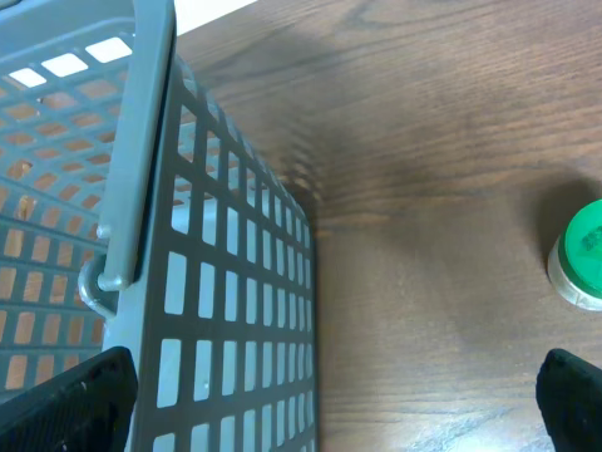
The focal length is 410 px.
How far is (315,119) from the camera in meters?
0.459

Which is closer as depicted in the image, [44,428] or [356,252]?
[44,428]

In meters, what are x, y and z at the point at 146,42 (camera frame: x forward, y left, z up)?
(0.160, 0.058, 0.070)

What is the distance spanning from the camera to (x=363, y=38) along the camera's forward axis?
1.528 ft

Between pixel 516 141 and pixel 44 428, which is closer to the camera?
pixel 44 428

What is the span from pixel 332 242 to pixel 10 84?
0.905ft

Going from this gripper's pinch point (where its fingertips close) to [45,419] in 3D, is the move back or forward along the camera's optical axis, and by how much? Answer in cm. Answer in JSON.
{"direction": "back", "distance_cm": 2.3}

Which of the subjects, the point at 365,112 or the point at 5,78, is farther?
the point at 365,112

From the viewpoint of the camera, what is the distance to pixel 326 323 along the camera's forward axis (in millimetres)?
388

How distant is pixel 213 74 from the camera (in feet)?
1.786

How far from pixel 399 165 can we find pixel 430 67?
115mm

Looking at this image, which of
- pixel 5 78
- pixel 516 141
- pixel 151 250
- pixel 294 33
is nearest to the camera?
pixel 151 250

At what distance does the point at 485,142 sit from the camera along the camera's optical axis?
374mm

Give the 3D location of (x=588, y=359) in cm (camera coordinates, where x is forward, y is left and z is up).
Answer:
(29.4, -22.3, -10.4)

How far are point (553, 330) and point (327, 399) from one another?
0.202 m

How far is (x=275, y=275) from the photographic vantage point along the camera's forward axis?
0.277 m

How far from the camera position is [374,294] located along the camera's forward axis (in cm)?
37.7

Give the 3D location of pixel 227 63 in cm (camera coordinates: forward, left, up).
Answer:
(54.1, 9.5, 21.2)

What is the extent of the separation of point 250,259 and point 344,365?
180 mm

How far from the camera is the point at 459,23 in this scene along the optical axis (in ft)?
1.379

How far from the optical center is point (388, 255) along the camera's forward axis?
0.382m

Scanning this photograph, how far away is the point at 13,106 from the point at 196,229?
0.199m

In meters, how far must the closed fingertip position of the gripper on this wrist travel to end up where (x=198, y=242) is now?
0.118

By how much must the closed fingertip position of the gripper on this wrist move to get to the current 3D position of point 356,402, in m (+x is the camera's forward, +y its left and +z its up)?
(0.262, -0.042, -0.123)

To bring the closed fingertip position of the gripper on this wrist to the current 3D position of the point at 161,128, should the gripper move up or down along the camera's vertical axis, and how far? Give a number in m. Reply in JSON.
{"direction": "up", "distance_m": 0.070}

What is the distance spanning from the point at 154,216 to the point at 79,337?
1.106 feet

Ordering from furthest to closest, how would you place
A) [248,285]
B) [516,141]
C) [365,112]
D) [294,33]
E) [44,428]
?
[294,33] → [365,112] → [516,141] → [248,285] → [44,428]
